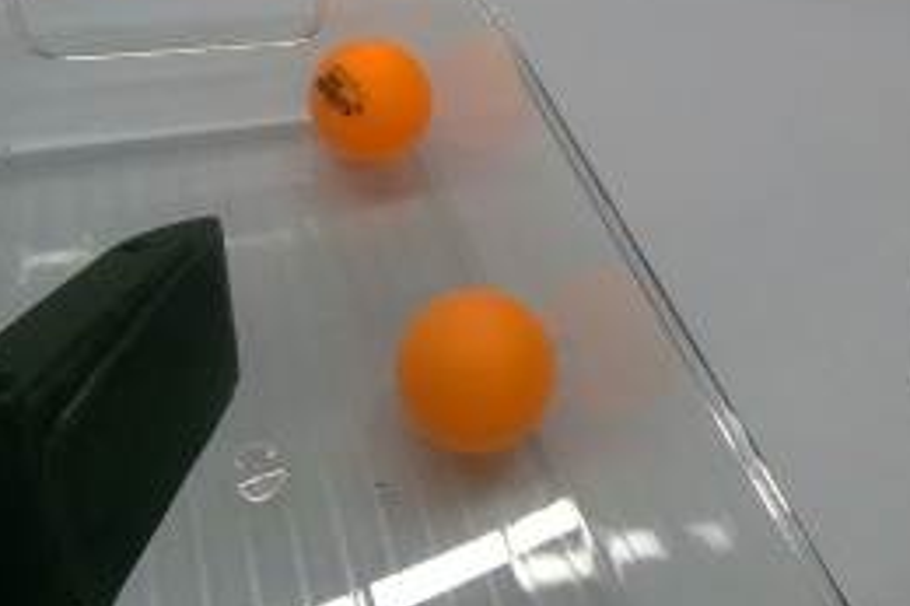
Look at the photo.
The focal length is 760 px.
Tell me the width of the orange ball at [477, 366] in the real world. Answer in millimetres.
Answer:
39
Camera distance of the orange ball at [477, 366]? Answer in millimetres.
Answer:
181
